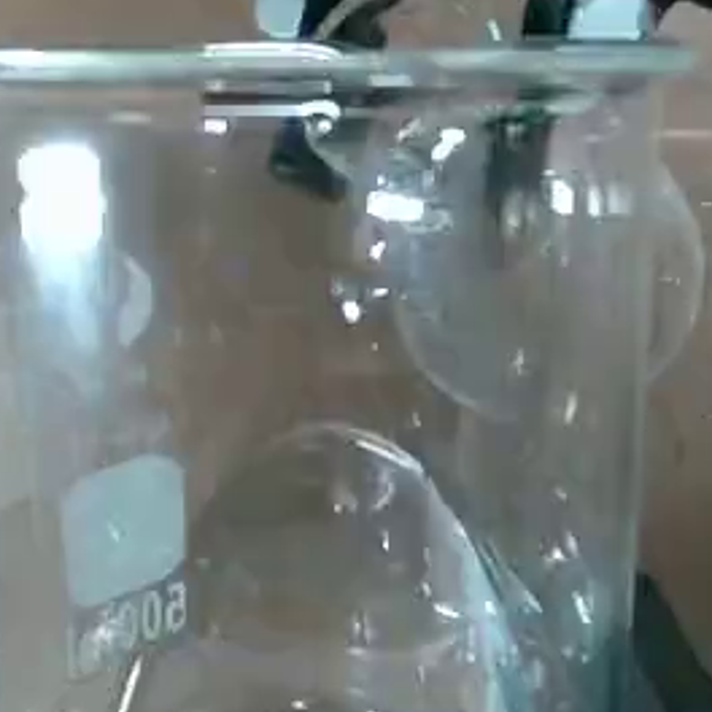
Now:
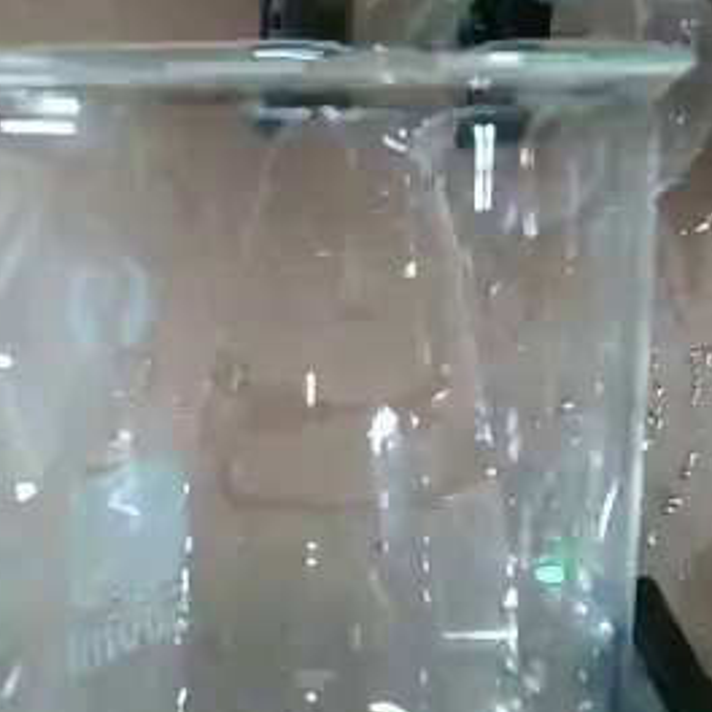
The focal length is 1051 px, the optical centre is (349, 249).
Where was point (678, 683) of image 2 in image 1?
on the gripper
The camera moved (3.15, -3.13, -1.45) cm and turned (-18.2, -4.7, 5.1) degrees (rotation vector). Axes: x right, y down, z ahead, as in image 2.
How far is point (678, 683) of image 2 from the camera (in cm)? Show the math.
Same point in image 1: it moves with the camera, so can't triangulate
Estimated depth: about 11.0 cm
